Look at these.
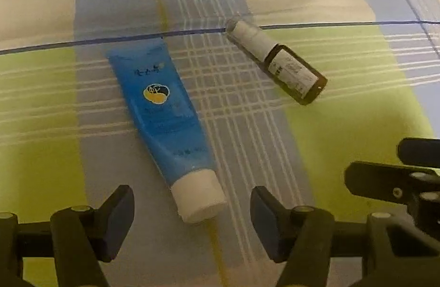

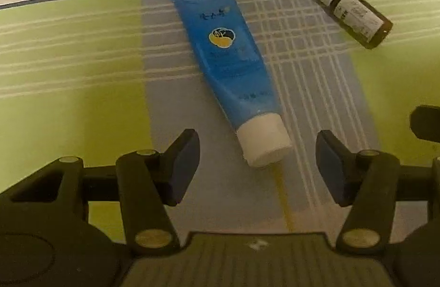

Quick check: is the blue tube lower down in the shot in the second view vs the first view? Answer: no
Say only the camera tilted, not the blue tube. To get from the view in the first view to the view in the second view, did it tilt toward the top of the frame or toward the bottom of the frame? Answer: toward the bottom of the frame
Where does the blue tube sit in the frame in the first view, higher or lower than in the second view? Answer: lower
